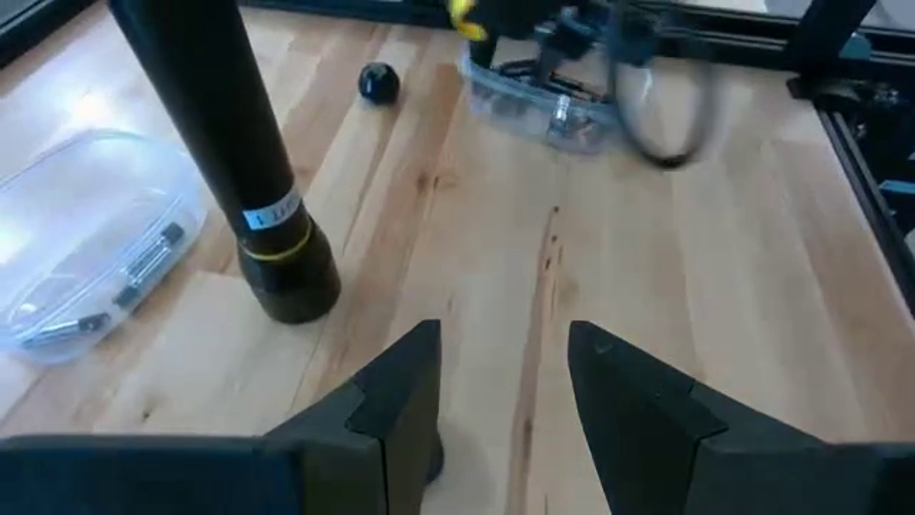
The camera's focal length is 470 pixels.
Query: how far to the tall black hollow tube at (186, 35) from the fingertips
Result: 13.3 cm
